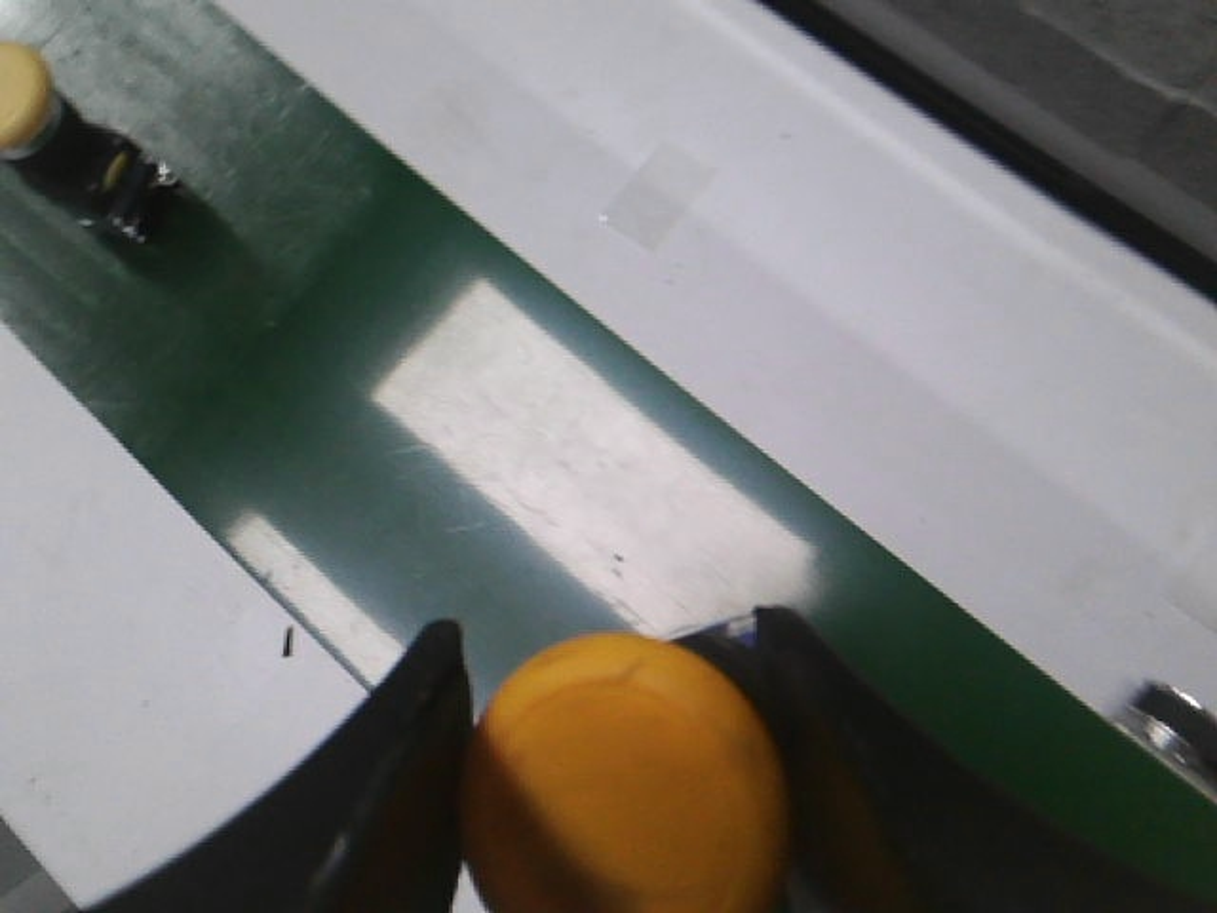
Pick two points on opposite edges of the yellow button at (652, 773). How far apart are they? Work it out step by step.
Actual size ≈ 3.3 cm
Endpoints: (466, 773), (782, 773)
Apparent size = 782 − 466 = 316 px
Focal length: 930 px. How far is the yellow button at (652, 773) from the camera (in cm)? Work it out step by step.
Depth = focal length × actual size / apparent size = 930 × 3.3 / 316 = 9.7 cm
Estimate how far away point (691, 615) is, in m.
0.305
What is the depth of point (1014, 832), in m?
0.069
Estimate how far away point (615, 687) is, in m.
0.099
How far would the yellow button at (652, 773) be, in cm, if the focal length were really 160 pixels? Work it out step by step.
Depth = focal length × actual size / apparent size = 160 × 3.3 / 316 = 1.7 cm
